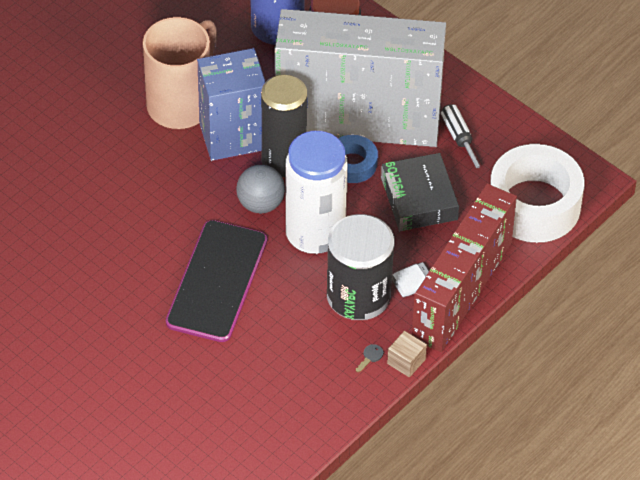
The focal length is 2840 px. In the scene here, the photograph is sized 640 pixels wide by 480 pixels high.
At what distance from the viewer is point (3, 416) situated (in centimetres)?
315.7

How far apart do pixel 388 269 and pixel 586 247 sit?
4.393 ft

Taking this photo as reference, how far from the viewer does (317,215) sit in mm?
3234

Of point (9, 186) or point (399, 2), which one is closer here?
point (9, 186)

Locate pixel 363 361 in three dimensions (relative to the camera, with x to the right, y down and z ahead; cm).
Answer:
(4.9, 13.7, 320.5)

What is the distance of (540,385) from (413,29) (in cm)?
114.8

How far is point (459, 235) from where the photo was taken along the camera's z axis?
10.511 ft

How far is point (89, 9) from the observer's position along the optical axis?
3521 mm

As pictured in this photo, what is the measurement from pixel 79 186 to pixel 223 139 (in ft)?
0.587

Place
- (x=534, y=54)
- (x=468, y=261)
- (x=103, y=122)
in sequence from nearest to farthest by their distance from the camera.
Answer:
(x=468, y=261) → (x=103, y=122) → (x=534, y=54)

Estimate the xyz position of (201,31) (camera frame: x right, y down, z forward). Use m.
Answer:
(-0.140, -0.247, 3.357)

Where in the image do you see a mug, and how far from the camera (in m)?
(175, 69), 3.321 m

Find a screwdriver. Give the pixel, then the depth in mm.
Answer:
[458,129], 3387 mm

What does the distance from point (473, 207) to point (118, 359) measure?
438mm

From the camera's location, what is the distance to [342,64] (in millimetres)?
3292

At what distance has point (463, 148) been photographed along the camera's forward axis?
339.6cm

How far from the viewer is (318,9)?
3382 mm

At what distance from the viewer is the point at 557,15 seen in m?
4.776
